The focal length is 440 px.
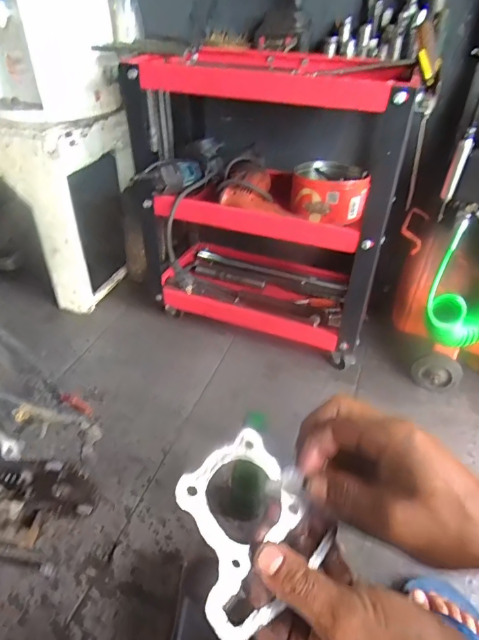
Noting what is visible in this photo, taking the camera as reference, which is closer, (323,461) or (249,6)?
(323,461)

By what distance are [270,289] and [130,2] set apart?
0.686 meters

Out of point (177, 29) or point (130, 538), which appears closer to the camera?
point (130, 538)

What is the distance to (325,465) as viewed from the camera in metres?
0.293

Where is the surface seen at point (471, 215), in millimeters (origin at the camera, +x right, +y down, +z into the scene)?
(392, -176, 743)

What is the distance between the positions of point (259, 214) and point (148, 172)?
0.218 m

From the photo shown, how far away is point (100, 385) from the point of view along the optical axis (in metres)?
0.909

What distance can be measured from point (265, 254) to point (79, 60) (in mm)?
573

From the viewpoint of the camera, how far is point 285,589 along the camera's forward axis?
9.66 inches

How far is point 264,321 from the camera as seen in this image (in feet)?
3.000

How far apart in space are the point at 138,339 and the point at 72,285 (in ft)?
0.662

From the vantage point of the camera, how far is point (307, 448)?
30.0 centimetres

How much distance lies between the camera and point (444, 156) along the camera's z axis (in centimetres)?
86.7

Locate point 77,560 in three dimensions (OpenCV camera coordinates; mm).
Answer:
(-238, 352, 644)

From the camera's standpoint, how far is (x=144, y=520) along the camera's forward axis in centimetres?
69.2

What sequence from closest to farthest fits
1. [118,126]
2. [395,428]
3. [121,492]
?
1. [395,428]
2. [121,492]
3. [118,126]

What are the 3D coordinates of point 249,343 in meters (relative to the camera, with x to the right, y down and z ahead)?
(0.024, 0.055, 1.012)

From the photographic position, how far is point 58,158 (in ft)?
2.886

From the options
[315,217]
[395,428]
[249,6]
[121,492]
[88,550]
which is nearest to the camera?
[395,428]

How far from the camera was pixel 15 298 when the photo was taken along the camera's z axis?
1.119m

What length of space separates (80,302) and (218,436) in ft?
1.674

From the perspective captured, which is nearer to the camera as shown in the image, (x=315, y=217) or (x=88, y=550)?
(x=88, y=550)

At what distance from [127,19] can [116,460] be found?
92.2 centimetres
